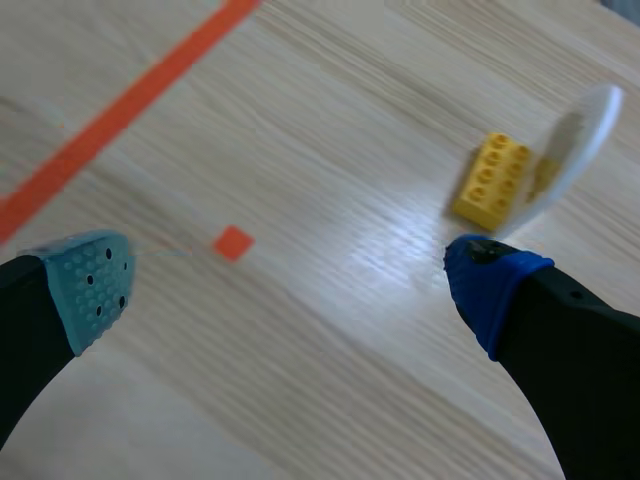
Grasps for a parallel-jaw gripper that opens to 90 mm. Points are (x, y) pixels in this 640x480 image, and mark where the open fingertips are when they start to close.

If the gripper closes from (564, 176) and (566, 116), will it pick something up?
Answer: No

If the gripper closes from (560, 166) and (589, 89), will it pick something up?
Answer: No

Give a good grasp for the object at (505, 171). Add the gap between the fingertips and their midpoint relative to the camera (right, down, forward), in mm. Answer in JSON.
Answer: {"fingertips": [[530, 123], [596, 171]], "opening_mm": 48, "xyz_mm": [142, -54, 231]}

